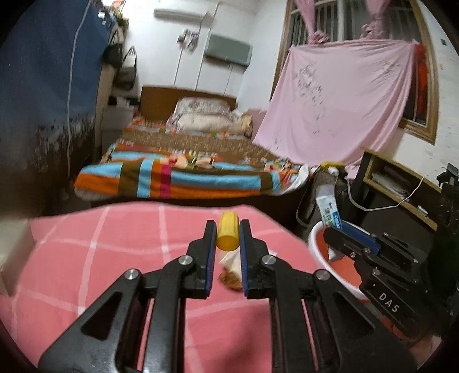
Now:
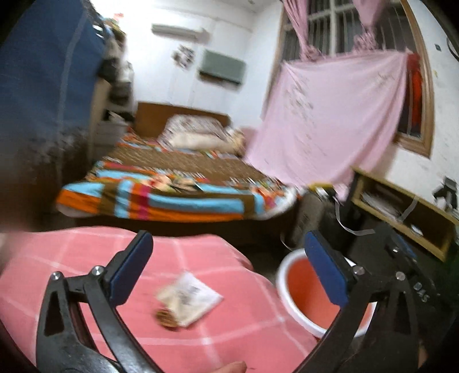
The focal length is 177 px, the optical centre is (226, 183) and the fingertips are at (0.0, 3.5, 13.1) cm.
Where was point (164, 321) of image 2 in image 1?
[230, 284]
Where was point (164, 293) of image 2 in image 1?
[226, 257]
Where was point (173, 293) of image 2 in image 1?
[235, 255]
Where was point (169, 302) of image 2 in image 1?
[231, 264]
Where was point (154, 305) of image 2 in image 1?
[219, 270]
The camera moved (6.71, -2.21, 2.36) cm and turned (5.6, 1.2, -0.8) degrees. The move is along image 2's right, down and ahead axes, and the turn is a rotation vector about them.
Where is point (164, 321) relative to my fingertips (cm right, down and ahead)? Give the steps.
Match in image 1: (230, 284)
Lens distortion: too large to triangulate
Depth: about 14.0 cm
Right of the camera: about -6.8 cm
Down from the camera: about 15.2 cm
Offset = (right, down, depth) - fingertips = (-6.8, 15.2, 14.0) - (0.0, 3.5, 13.1) = (-6.8, 11.7, 0.9) cm
Is that point where the fingertips would close? no
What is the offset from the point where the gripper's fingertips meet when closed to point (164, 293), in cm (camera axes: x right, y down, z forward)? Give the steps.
Match in image 1: (226, 257)
Lens distortion: too large to triangulate
Depth: about 17.6 cm
Right of the camera: about -7.6 cm
Down from the camera: about 13.5 cm
Offset = (right, down, depth) - fingertips = (-7.6, 13.5, 17.6) - (0.0, 3.5, 13.1) = (-7.6, 10.0, 4.5) cm
Is that point where the fingertips would close? no
